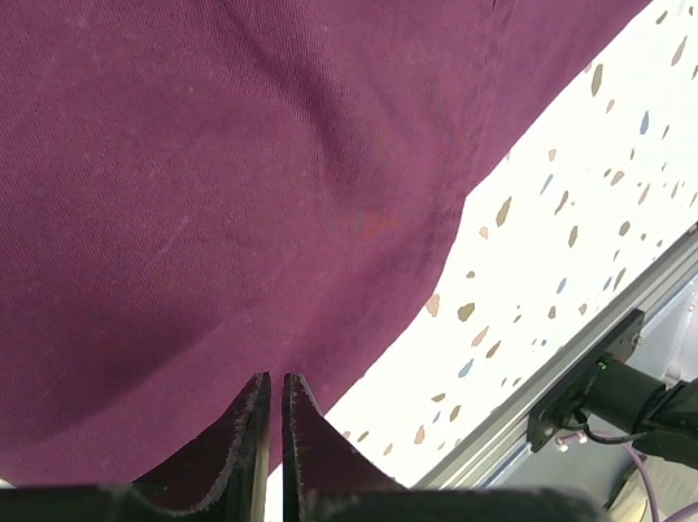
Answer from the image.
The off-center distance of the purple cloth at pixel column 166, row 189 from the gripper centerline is 3 centimeters left.
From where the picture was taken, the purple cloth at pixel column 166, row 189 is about 15 centimeters away.
